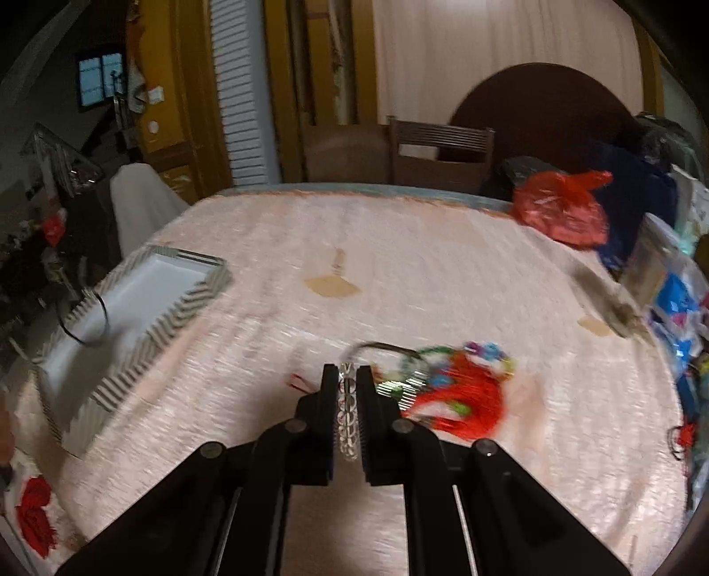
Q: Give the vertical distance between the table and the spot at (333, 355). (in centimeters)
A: 0.0
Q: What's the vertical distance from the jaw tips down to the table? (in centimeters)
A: 10.2
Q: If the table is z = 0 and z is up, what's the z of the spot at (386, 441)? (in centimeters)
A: 14.0
